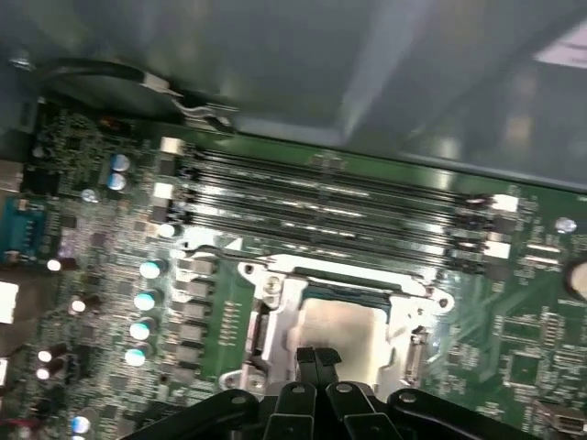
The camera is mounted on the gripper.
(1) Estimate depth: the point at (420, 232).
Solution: Close to 17.2 centimeters.
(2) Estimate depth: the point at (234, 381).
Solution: Close to 17.3 centimeters.
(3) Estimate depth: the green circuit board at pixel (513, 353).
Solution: Close to 17.4 centimeters.
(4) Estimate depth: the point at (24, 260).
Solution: Close to 17.2 centimeters.
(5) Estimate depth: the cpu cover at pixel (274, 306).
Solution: Close to 16.9 centimeters.
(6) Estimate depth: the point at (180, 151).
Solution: Close to 15.9 centimeters.
